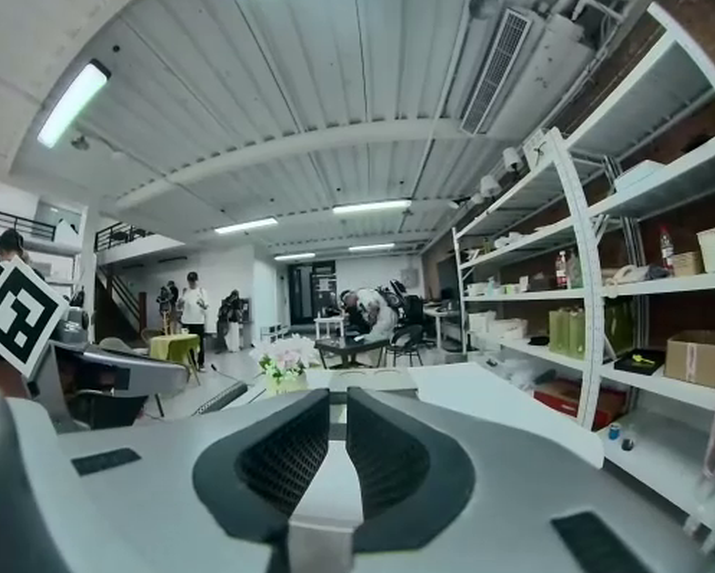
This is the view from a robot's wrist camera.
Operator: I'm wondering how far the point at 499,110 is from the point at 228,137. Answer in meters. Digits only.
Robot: 2.72
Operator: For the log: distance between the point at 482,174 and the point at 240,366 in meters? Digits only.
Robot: 5.25
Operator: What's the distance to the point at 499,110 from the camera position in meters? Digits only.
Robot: 1.47
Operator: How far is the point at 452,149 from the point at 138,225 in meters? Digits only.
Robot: 5.68
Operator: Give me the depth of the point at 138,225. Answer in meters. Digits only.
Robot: 3.07
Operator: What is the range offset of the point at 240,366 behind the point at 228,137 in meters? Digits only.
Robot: 1.63
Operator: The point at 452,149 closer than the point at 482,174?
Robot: Yes.
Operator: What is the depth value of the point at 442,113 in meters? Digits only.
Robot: 1.89
